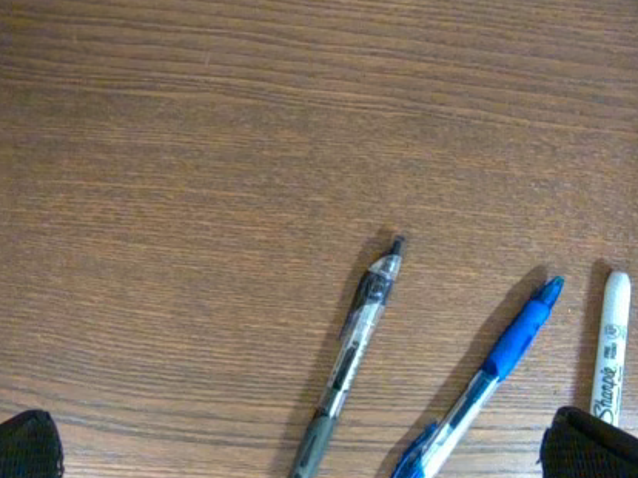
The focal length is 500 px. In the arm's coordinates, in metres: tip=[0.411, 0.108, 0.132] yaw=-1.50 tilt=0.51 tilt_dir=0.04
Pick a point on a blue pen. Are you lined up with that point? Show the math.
Blue pen: at (426, 455)
Spot straight below the gripper: (301, 345)
Offset right in the picture ≈ 0.059 m
Offset up in the picture ≈ -0.049 m
Picture right, in the arm's axes = (cos(yaw), sin(yaw)) = (cos(-1.50), sin(-1.50)) = (0.071, -0.997)
Picture up, in the arm's axes = (-sin(yaw), cos(yaw)) = (0.997, 0.071)
Move = offset right * picture right + offset up * picture up = 0.059 * (0.071, -0.997) + (-0.049) * (0.997, 0.071) = (-0.045, -0.062) m
Target = tip + move = (0.411, 0.108) + (-0.045, -0.062) = (0.366, 0.046) m
Distance to move = sqrt((-0.045)^2 + (-0.062)^2) = 0.077 m
Lined up (within 0.02 m)? 0.077 >= 0.02, so no
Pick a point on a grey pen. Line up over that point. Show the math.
Grey pen: at (372, 296)
Spot straight below the gripper: (301, 345)
Offset right in the picture ≈ 0.033 m
Offset up in the picture ≈ 0.024 m
Picture right, in the arm's axes = (cos(yaw), sin(yaw)) = (cos(-1.50), sin(-1.50)) = (0.071, -0.997)
Picture up, in the arm's axes = (-sin(yaw), cos(yaw)) = (0.997, 0.071)
Move = offset right * picture right + offset up * picture up = 0.033 * (0.071, -0.997) + 0.024 * (0.997, 0.071) = (0.026, -0.031) m
Target = tip + move = (0.411, 0.108) + (0.026, -0.031) = (0.437, 0.077) m
Distance to move = sqrt(0.026^2 + (-0.031)^2) = 0.040 m
Lined up before moving (within 0.02 m)? 0.040 >= 0.02, so no
